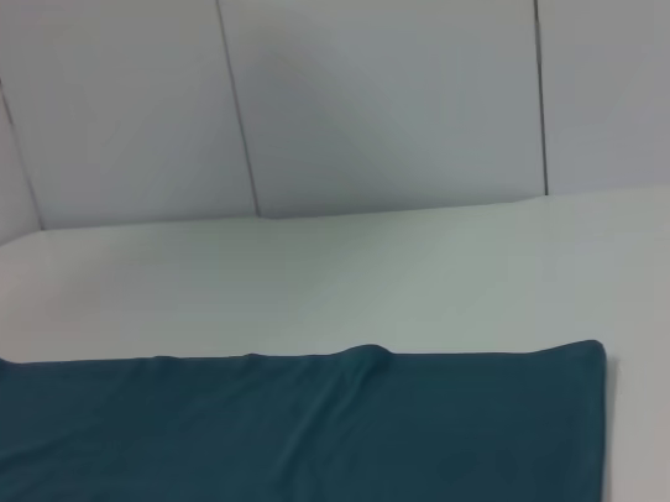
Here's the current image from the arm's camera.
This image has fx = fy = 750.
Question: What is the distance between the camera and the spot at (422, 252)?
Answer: Approx. 0.808 meters.

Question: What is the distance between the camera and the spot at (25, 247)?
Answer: Approx. 1.110 meters.

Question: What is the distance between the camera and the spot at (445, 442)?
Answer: Approx. 0.446 meters.

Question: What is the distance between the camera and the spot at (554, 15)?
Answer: Approx. 0.845 meters.

